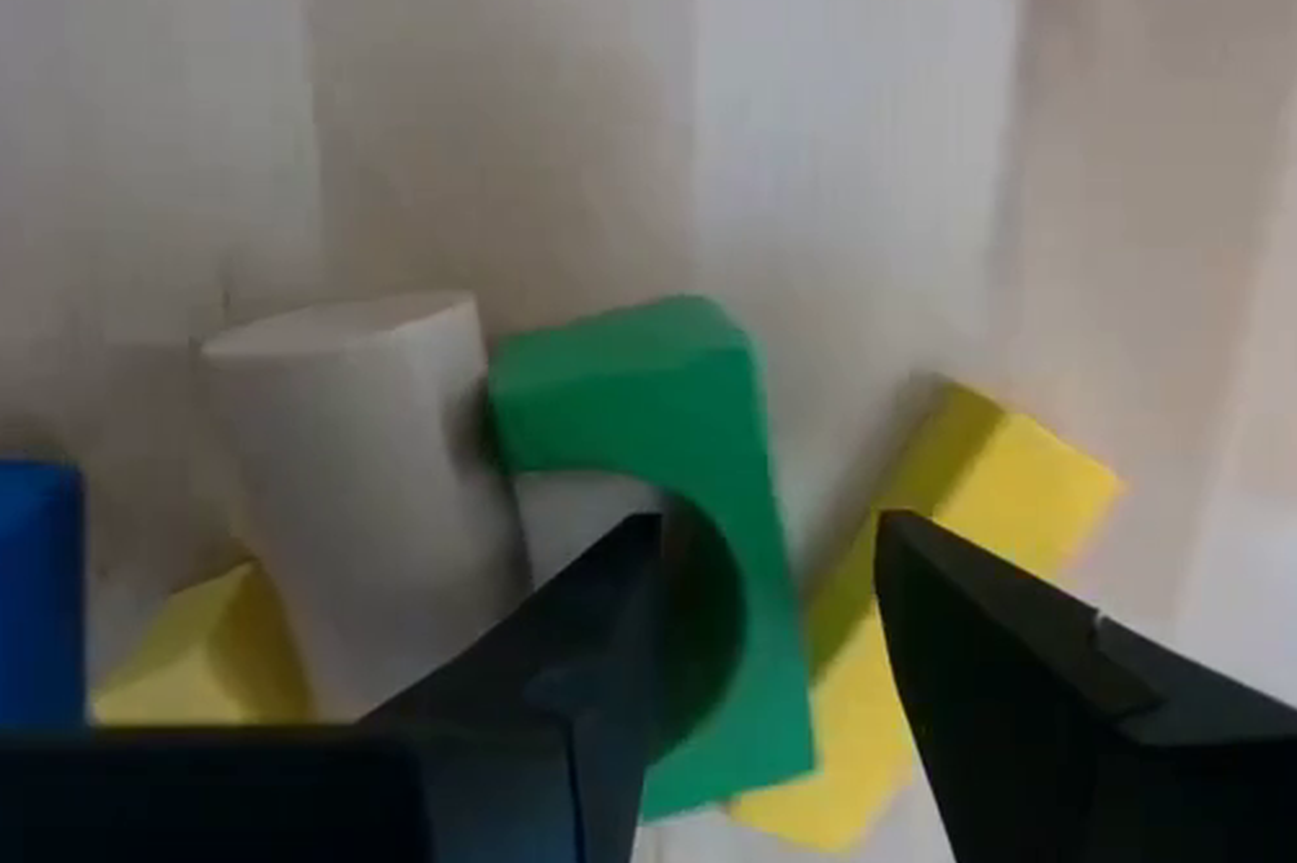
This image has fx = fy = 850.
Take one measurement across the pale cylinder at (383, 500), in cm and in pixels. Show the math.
Physical size ≈ 3.2 cm
Edge pixels: (243, 531), (500, 476)
Size in the image = √((500 − 243)² + (531 − 476)²) = 263 px
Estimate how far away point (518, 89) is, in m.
0.104
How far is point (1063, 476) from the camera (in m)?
0.122
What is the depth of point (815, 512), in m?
0.129
